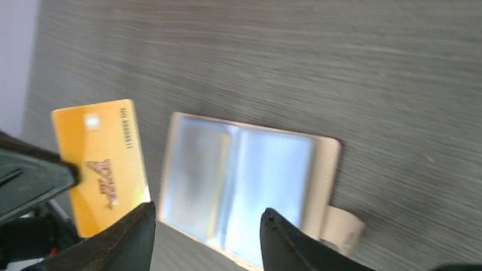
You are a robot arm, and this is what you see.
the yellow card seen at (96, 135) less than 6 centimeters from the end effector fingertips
no
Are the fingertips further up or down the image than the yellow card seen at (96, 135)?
down
